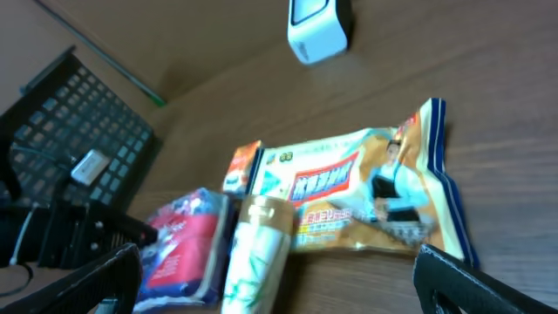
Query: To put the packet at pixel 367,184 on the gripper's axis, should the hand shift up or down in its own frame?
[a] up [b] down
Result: b
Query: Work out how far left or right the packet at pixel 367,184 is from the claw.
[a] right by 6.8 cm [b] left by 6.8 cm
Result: a
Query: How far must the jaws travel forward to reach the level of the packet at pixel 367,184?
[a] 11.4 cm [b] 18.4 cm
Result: a
